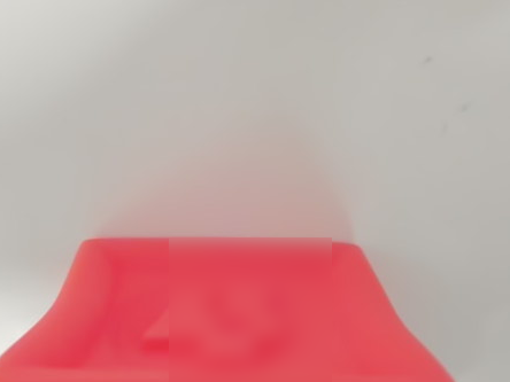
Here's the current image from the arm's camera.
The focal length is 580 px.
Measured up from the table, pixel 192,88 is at 0.0 cm.
